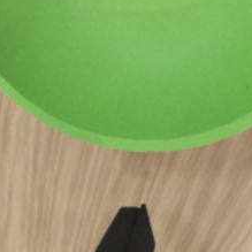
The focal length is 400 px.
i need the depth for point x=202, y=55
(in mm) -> 93mm
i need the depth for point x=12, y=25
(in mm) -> 96mm
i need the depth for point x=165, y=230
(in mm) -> 136mm
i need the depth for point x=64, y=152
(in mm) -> 131mm
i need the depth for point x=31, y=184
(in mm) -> 144mm
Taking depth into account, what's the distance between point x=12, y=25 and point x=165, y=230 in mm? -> 84mm
